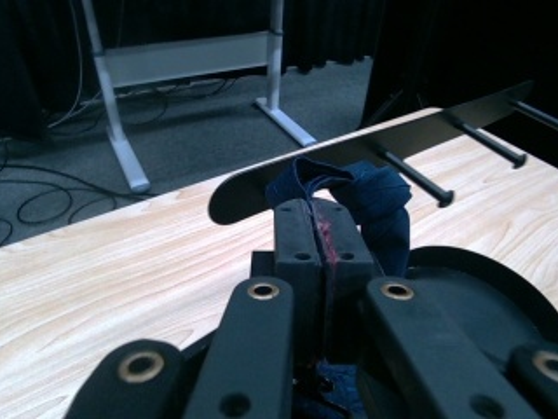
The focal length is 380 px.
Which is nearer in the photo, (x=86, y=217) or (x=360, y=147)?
(x=360, y=147)

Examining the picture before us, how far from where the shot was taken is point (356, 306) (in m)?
0.079

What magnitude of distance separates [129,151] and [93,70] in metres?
0.503

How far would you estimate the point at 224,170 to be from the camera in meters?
1.492

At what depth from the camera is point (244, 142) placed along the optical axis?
1648 millimetres

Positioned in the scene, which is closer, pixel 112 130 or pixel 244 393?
pixel 244 393

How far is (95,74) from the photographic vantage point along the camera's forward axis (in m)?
1.687

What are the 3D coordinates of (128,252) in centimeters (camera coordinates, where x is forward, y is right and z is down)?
(36.4, -14.7, 4.1)

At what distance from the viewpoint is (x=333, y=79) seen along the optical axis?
2.225m

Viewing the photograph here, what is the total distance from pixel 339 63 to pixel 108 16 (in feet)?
4.745

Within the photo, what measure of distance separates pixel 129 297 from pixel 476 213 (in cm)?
38.3

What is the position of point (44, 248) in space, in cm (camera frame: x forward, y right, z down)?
(35.8, -22.6, 3.8)

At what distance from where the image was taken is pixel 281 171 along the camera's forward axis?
14.0cm

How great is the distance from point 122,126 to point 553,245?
1.659 m

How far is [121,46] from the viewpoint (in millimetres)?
1473

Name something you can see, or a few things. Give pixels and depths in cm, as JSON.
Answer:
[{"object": "dark blue strap", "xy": [375, 203], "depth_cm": 13.3}, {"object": "black rack bar", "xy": [387, 138], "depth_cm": 18.3}]

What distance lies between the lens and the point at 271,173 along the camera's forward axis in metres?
0.138

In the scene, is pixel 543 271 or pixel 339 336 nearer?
pixel 339 336
